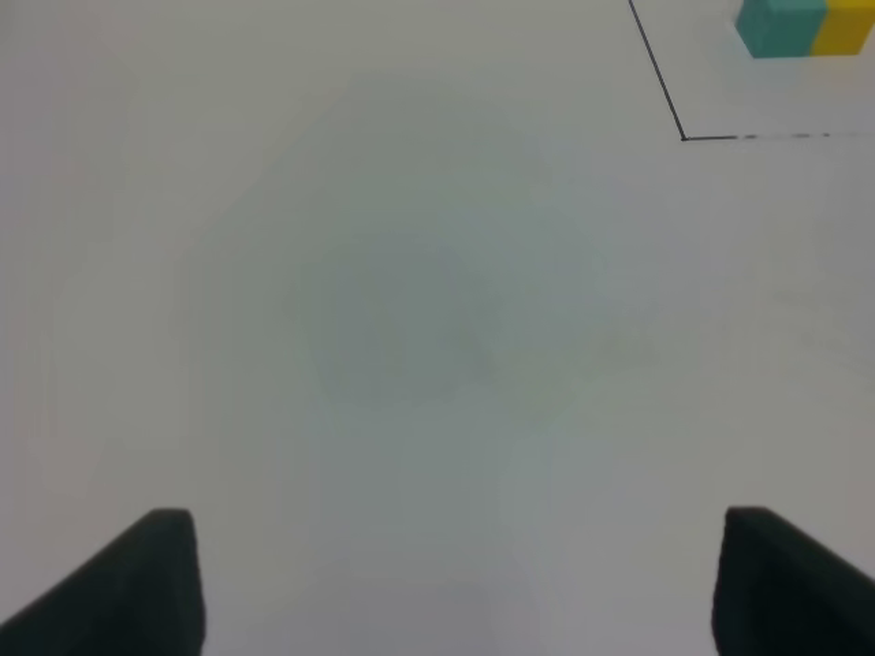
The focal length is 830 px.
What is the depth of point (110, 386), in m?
0.403
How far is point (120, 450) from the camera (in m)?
0.383
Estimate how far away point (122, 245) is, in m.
0.457
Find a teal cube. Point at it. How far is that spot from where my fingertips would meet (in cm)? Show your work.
Where the fingertips would meet: at (467, 535), depth ≈ 12.4 cm
Teal cube: at (775, 28), depth ≈ 56.2 cm
Ahead = object depth - fingertip depth = 56.2 - 12.4 = 43.8 cm
Right of the fingertips ≈ 21.9 cm
Down from the fingertips ≈ -23.5 cm
Total distance = √(ahead² + right² + down²) = √(43.8² + 21.9² + (-23.5)²) = 54.3 cm
